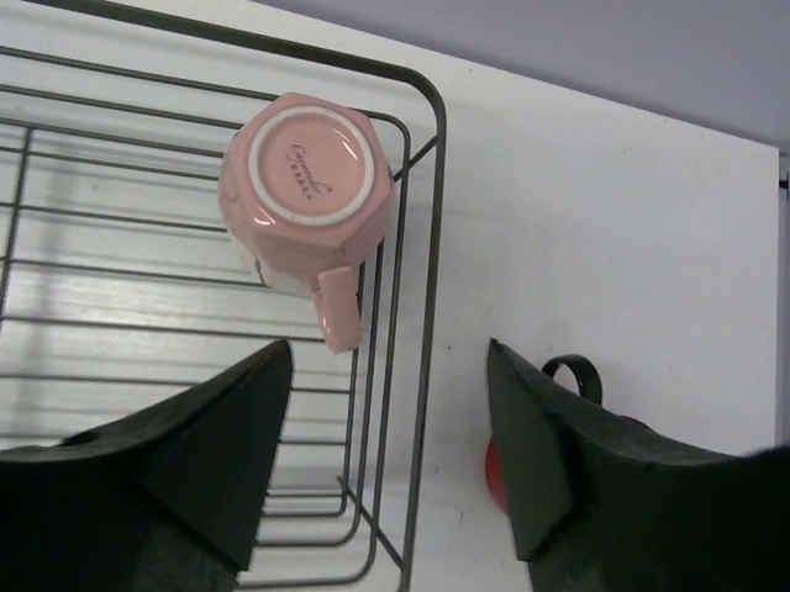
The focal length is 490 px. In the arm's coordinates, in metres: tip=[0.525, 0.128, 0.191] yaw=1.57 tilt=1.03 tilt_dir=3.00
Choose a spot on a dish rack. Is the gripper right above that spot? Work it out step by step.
Dish rack: at (108, 243)
Where the gripper would land: (339, 357)
Gap right in the picture: about -0.139 m
Gap up in the picture: about 0.066 m
Picture right, in the arm's axes = (cos(yaw), sin(yaw)) = (cos(1.57), sin(1.57)) = (0.001, 1.000)
Picture up, in the arm's axes = (-sin(yaw), cos(yaw)) = (-1.000, 0.001)
Move = gap right * picture right + gap up * picture up = -0.139 * (0.001, 1.000) + 0.066 * (-1.000, 0.001) = (-0.066, -0.139) m
New position = tip + move = (0.525, 0.128) + (-0.066, -0.139) = (0.459, -0.011) m
Distance to move = sqrt((-0.066)^2 + (-0.139)^2) = 0.154 m
Lined up (within 0.02 m)? 0.154 >= 0.02, so no
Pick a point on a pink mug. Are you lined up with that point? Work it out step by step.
Pink mug: at (305, 179)
Where the gripper would land: (339, 357)
Gap right in the picture: about -0.027 m
Gap up in the picture: about 0.068 m
Picture right, in the arm's axes = (cos(yaw), sin(yaw)) = (cos(1.57), sin(1.57)) = (0.001, 1.000)
Picture up, in the arm's axes = (-sin(yaw), cos(yaw)) = (-1.000, 0.001)
Move = gap right * picture right + gap up * picture up = -0.027 * (0.001, 1.000) + 0.068 * (-1.000, 0.001) = (-0.068, -0.027) m
New position = tip + move = (0.525, 0.128) + (-0.068, -0.027) = (0.457, 0.101) m
Distance to move = sqrt((-0.068)^2 + (-0.027)^2) = 0.073 m
Lined up (within 0.02 m)? 0.073 >= 0.02, so no
